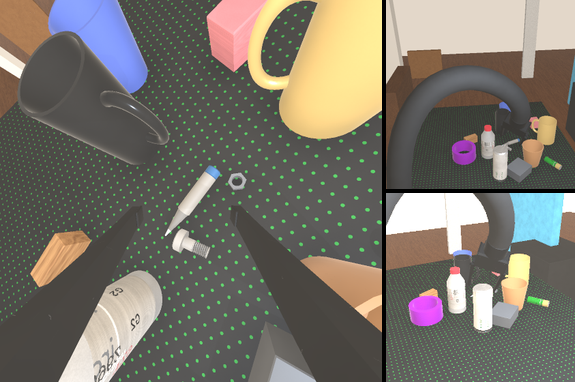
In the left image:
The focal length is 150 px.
Is the mug at (87, 100) further back in the scene than the block at (59, 255)? True or false?
false
Which is closer to the camera if you compare the bottle at (115, 328) and the nut at (239, 177)?
bottle
Can you tell me whether the cube at (232, 30) or the surface at (89, 1) is closer to the camera?
cube at (232, 30)
I need to know which of the surface at (116, 237) and the marker at (194, 196) is farther from the camera.
marker at (194, 196)
how far away is the surface at (181, 91) from the camera in this shot
[cm] Number only.
19.8
The bolt at (189, 244) — depth? [cm] Number only.
14.9
Let me know the depth of the surface at (24, 172). [cm] Number only.
26.8
Compute the depth of the surface at (285, 91) in camera coordinates. [cm] Number only.
14.2
